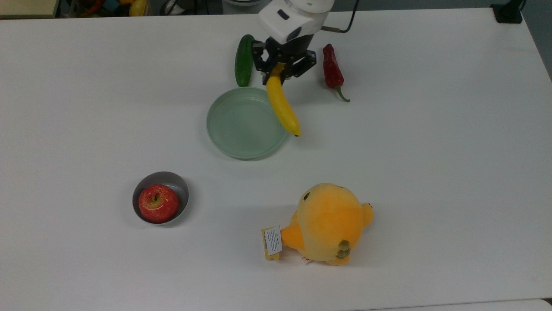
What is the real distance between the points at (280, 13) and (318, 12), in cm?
6.2
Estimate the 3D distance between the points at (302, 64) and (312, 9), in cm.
17.2
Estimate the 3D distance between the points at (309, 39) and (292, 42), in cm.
3.3
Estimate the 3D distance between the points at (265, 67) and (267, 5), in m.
0.17
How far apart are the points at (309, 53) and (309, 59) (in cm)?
1.2
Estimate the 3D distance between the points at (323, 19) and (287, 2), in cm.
6.9
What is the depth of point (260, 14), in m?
0.63
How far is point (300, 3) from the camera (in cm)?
61.6
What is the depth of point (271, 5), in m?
0.63
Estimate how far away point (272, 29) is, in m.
0.62
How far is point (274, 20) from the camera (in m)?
0.62
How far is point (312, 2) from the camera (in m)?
0.61
